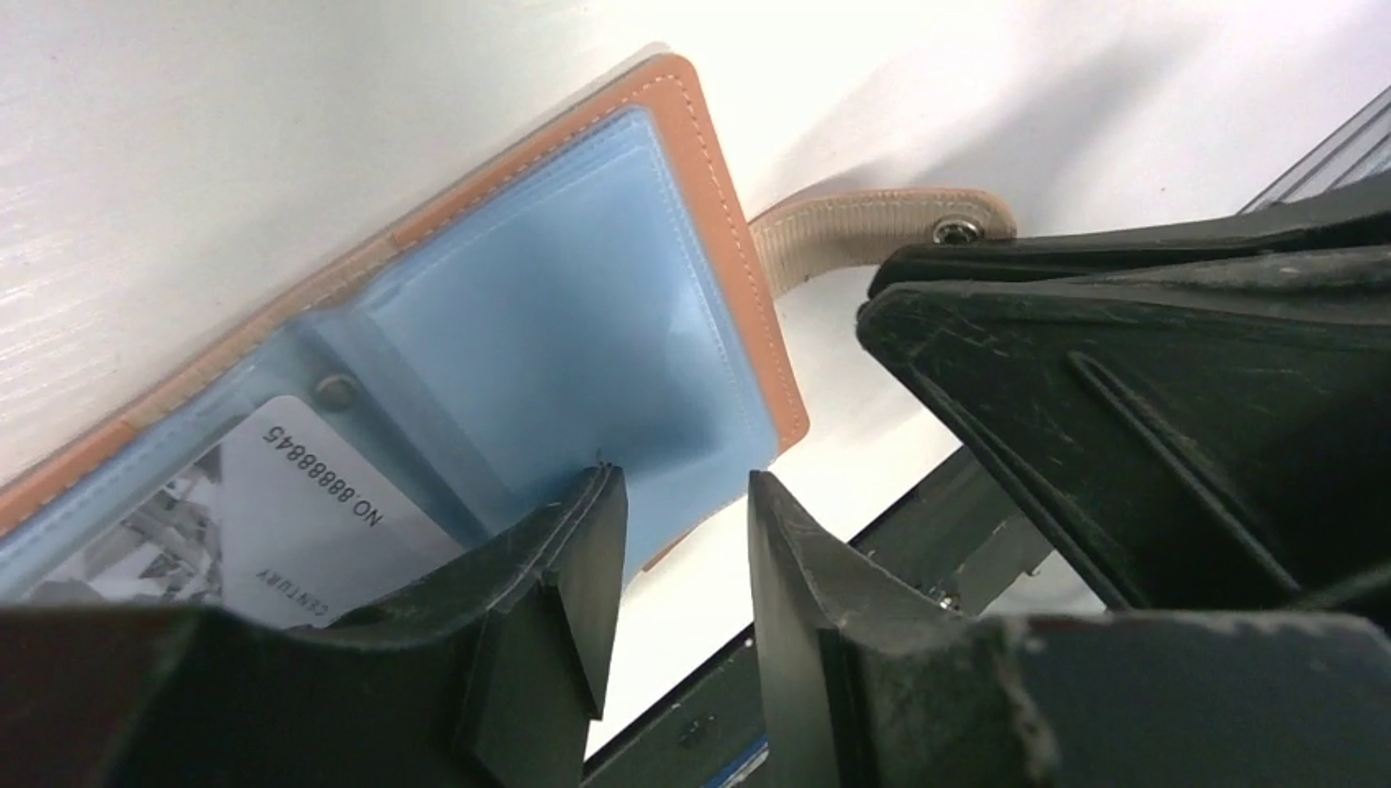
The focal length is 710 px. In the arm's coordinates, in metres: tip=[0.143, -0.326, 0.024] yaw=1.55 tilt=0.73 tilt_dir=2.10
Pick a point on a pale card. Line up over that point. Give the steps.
Pale card: at (314, 494)
Spot straight below the gripper: (660, 462)
Error right in the image ≈ -0.064 m
Error up in the image ≈ 0.019 m, ignoring height (the point only appears below the landing spot because of the viewpoint)
Image right, in the arm's axes = (cos(yaw), sin(yaw)) = (cos(1.55), sin(1.55)) = (0.021, 1.000)
Image up, in the arm's axes = (-sin(yaw), cos(yaw)) = (-1.000, 0.021)
Move = error right * image right + error up * image up = -0.064 * (0.021, 1.000) + 0.019 * (-1.000, 0.021) = (-0.020, -0.064) m
Goal = tip + move = (0.143, -0.326) + (-0.020, -0.064) = (0.123, -0.390) m
Distance to move = sqrt((-0.020)^2 + (-0.064)^2) = 0.067 m
Lined up already (within 0.02 m)? 0.067 >= 0.02, so no
